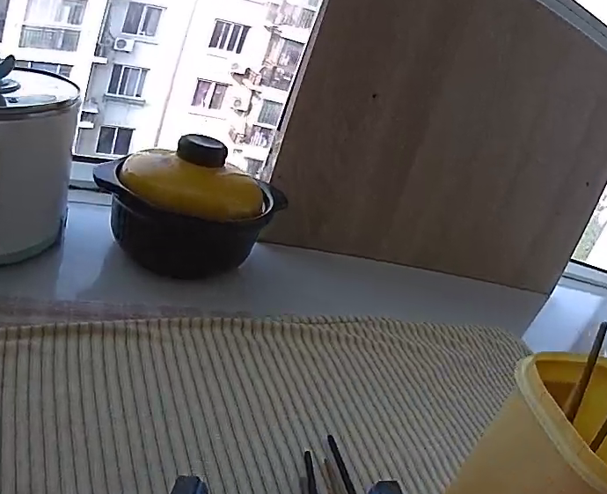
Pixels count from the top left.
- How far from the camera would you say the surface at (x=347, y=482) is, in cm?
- About 34.7 cm.
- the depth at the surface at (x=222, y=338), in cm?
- About 44.7 cm.
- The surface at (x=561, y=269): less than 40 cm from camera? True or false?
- False.
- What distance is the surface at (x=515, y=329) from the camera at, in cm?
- About 69.1 cm.
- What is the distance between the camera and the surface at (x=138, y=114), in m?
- About 0.639 m.
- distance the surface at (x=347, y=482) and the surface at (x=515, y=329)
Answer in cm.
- About 43.3 cm.
